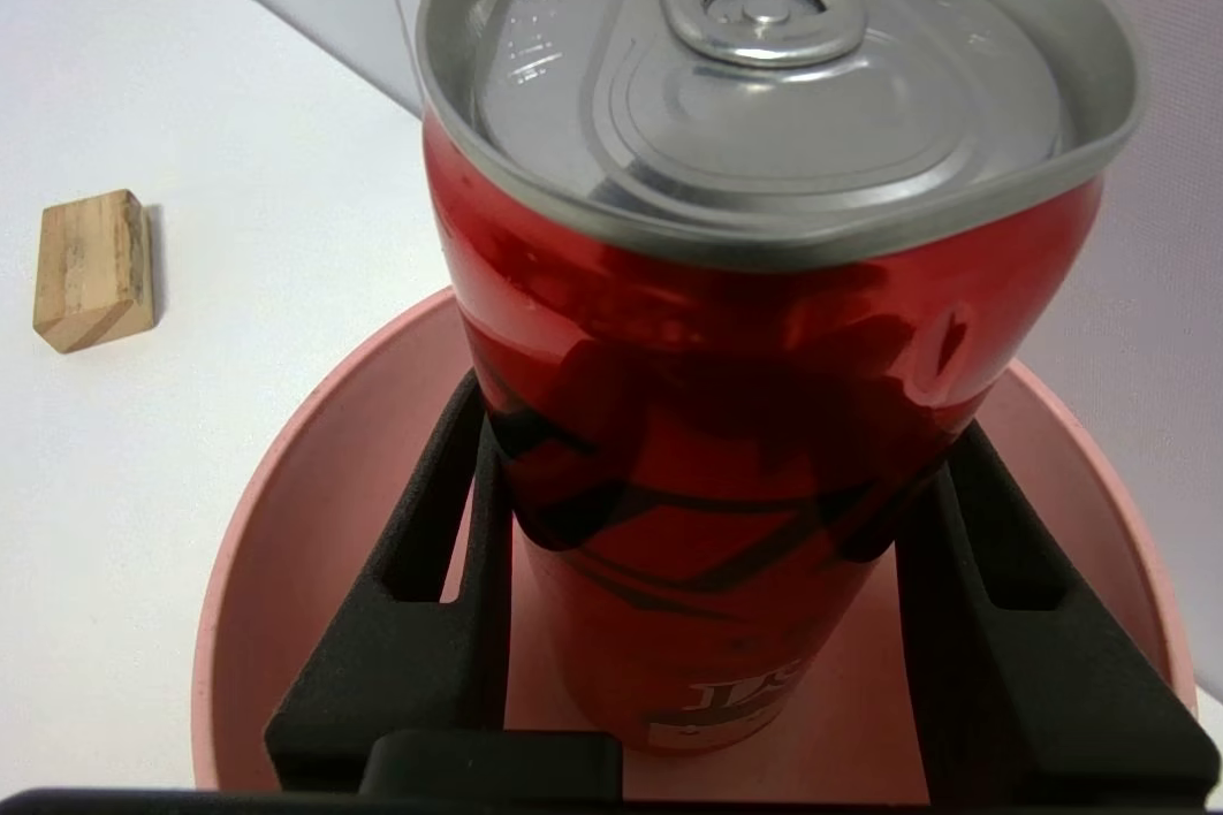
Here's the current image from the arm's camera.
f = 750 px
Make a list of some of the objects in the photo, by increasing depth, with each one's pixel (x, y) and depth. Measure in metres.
pink bowl: [301, 531]; 0.138 m
wooden block: [95, 282]; 0.252 m

